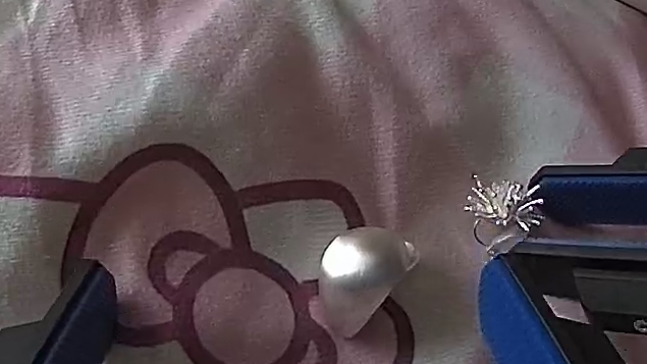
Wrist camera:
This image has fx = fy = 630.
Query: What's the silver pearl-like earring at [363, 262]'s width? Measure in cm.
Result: 1.7 cm
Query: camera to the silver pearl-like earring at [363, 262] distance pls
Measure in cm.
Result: 13.0 cm
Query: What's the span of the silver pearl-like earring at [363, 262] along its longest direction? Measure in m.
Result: 0.024 m
